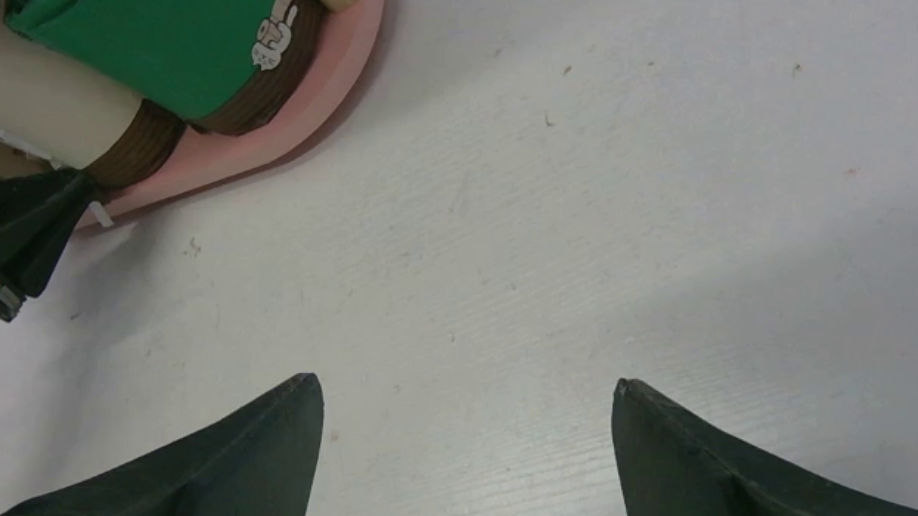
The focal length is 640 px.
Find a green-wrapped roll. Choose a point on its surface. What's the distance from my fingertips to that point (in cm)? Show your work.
Where the fingertips would meet: at (464, 390), depth ≈ 14.9 cm
Green-wrapped roll: at (194, 28), depth ≈ 31.8 cm
Forward = object depth − fingertip depth = 31.8 − 14.9 = 16.9 cm
Right of the fingertips ≈ -13.9 cm
Down from the fingertips ≈ -16.0 cm
Total distance = √(forward² + right² + down²) = √(16.9² + (-13.9)² + (-16.0)²) = 27.1 cm
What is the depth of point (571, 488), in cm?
26.2
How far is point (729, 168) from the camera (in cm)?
26.7
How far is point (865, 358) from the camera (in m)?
0.23
